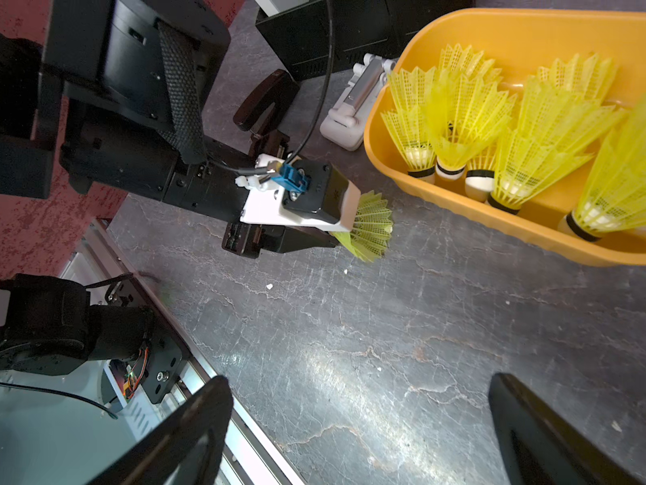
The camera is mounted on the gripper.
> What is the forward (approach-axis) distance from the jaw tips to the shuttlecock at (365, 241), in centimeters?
Approximately 17 cm.
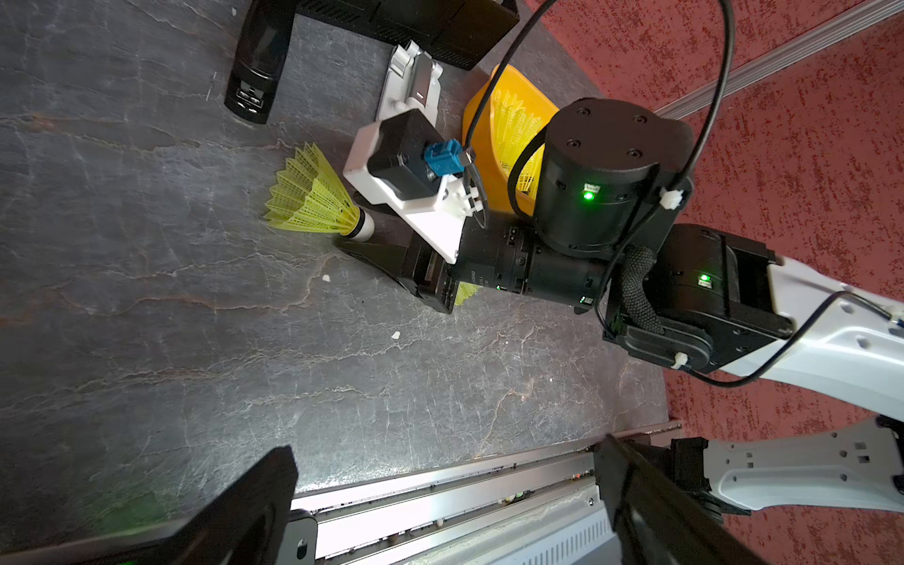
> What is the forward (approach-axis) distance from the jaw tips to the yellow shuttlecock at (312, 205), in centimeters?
Approximately 15 cm.
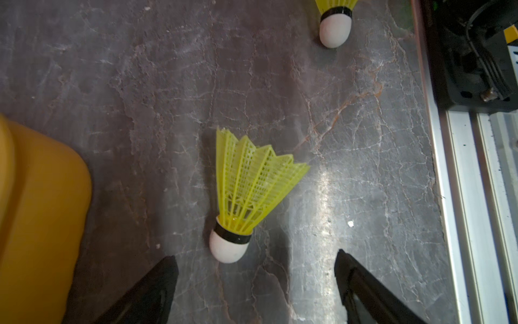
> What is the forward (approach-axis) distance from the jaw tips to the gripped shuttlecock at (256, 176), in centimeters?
Approximately 2 cm.
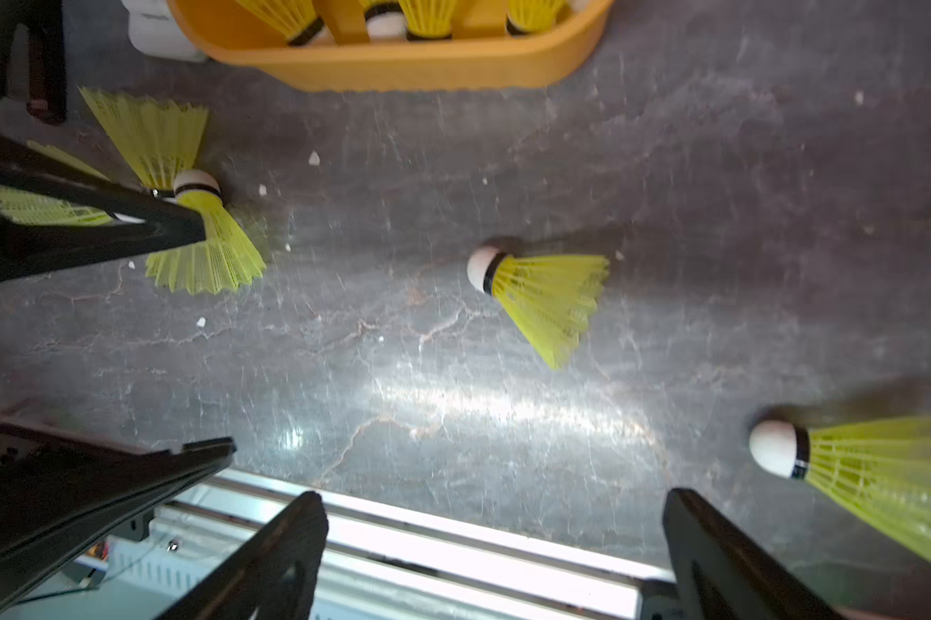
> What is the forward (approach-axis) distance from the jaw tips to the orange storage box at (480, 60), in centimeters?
Approximately 14 cm.
